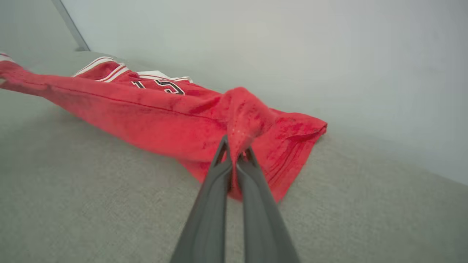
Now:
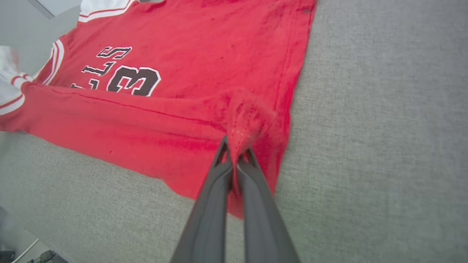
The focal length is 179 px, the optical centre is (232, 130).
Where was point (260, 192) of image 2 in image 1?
on the gripper
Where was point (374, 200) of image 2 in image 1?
out of view
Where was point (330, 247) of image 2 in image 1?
out of view
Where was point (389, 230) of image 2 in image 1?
out of view
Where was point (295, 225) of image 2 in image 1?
out of view
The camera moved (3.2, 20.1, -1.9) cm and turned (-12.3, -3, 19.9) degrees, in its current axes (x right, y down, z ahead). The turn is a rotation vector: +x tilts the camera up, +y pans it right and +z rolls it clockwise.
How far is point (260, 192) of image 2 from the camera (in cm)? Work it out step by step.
In image 1: it moves with the camera, so can't triangulate
Depth ≈ 6.5 cm
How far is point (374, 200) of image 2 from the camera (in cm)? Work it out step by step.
In image 1: out of view, so can't triangulate
Depth ≈ 11.4 cm
